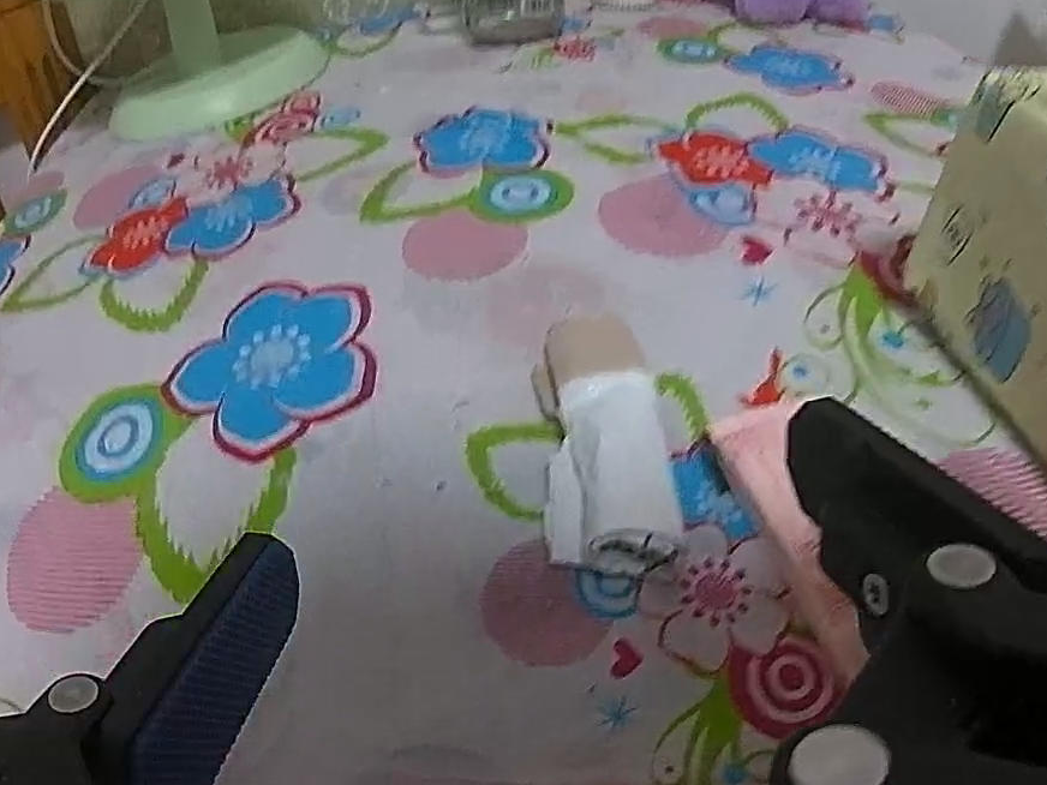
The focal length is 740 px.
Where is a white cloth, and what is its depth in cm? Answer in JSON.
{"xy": [615, 519], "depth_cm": 17.7}
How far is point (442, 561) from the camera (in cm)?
19.2
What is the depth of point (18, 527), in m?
0.20
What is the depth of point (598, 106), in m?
0.41
